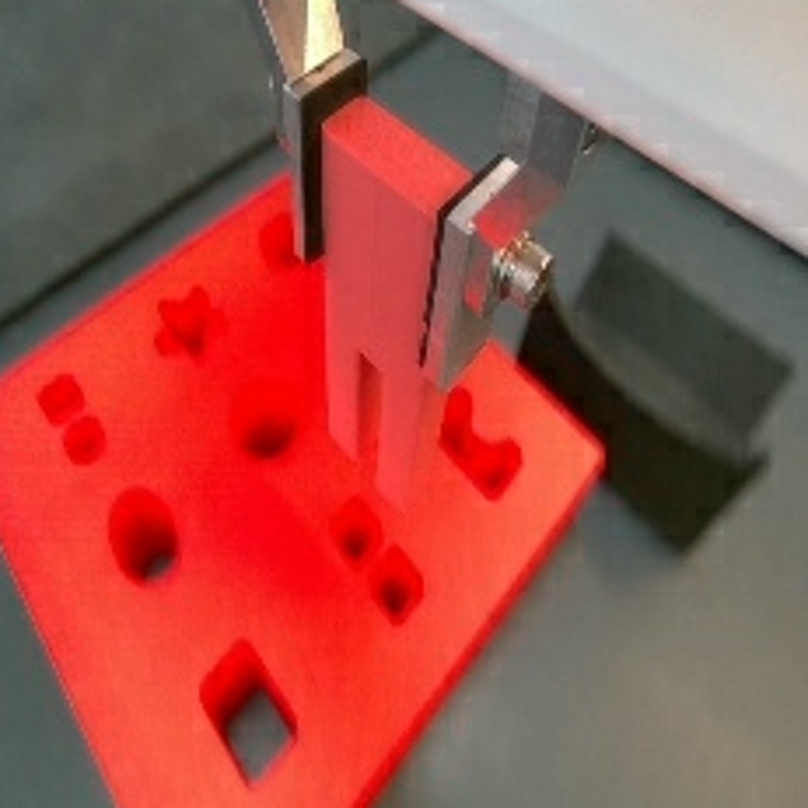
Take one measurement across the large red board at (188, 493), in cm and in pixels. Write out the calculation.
Real size: about 23.8 cm
Edge pixels: (21, 361), (441, 693)
Size in pixels = sqrt((441 - 21)^2 + (693 - 361)^2) = 535 px
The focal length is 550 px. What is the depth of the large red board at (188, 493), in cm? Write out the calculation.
Depth = focal length * real size / size in pixels = 550 * 23.8 / 535 = 24.5 cm
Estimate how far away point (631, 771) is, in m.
0.243
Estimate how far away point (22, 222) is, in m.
0.357
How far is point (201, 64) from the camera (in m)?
0.412
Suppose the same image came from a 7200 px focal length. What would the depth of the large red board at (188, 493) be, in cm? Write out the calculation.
Depth = focal length * real size / size in pixels = 7200 * 23.8 / 535 = 320.3 cm
